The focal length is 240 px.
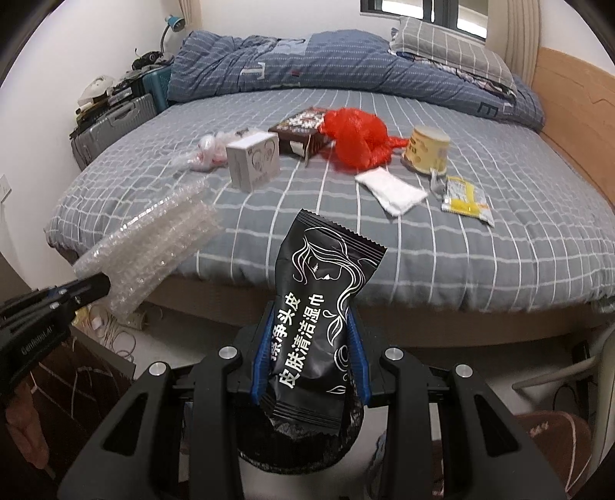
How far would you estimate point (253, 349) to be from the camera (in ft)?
0.263

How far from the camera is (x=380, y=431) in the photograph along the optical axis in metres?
0.506

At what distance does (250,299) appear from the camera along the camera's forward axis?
36.3 centimetres

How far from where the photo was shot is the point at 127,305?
143 mm

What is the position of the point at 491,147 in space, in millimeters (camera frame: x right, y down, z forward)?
(490, -285, 472)

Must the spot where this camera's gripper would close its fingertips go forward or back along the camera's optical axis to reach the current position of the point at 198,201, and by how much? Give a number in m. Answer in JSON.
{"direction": "forward", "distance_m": 0.054}

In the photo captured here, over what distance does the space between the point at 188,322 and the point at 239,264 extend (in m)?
0.630

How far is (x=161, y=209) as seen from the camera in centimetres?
15.5

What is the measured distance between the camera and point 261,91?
917 millimetres

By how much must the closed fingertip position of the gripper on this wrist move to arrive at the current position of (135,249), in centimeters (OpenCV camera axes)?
(-13.6, -3.8, 1.3)

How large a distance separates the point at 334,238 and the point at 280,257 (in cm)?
3.6

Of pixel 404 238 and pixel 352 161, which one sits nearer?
pixel 404 238

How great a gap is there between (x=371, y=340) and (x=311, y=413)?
0.042 metres

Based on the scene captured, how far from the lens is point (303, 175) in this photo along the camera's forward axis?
0.350 meters

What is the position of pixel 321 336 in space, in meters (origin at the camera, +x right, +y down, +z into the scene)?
(0.004, 0.039, 0.103)

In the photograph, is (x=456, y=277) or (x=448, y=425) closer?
(x=448, y=425)

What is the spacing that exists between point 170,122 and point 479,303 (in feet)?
3.484

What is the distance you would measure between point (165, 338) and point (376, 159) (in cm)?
85.4

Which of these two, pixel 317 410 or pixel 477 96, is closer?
pixel 317 410

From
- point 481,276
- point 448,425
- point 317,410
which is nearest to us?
point 448,425

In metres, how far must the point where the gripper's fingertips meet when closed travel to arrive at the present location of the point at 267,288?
0.170

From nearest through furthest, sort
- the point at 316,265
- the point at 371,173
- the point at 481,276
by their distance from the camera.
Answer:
the point at 316,265 < the point at 481,276 < the point at 371,173

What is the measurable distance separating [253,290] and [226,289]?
2.00 inches

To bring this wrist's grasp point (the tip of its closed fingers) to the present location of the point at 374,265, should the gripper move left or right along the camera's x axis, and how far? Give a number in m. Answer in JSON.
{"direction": "right", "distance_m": 0.036}

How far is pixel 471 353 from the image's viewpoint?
61.9 centimetres

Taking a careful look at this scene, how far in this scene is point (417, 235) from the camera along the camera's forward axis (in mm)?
265

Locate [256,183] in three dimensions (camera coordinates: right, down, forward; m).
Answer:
(-0.081, -0.097, 0.324)
